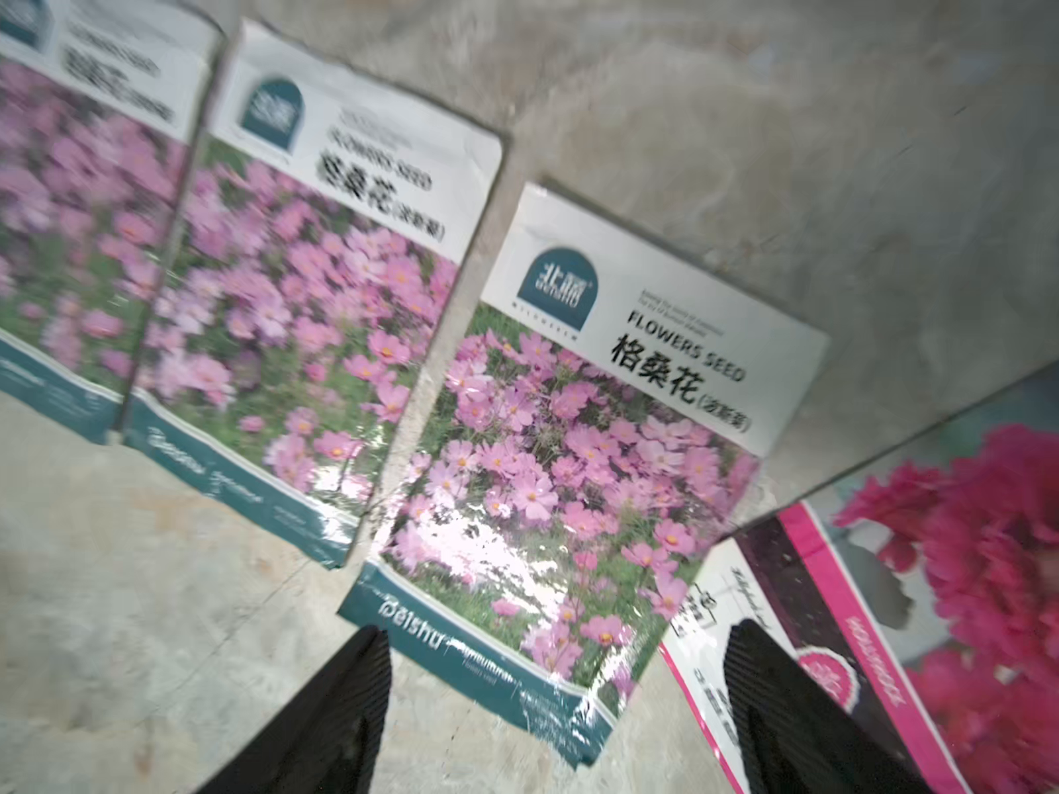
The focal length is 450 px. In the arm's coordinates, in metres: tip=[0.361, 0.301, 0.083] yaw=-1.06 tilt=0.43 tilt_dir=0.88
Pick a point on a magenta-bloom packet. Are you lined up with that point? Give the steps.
Magenta-bloom packet: at (1000, 583)
Spot straight below the gripper: (577, 529)
Gap right in the image ≈ 0.138 m
Gap up in the image ≈ -0.010 m
Image right, in the arm's axes = (cos(yaw), sin(yaw)) = (cos(-1.06), sin(-1.06)) = (0.489, -0.872)
Image up, in the arm's axes = (-sin(yaw), cos(yaw)) = (0.872, 0.489)
Move = gap right × image right + gap up × image up = 0.138 × (0.489, -0.872) + (-0.010) × (0.872, 0.489) = (0.059, -0.125) m
Target = tip + move = (0.361, 0.301) + (0.059, -0.125) = (0.420, 0.176) m
Distance to move = √(0.059² + (-0.125)²) = 0.138 m
Lined up (within 0.02 m)? 0.138 ≥ 0.02, so no
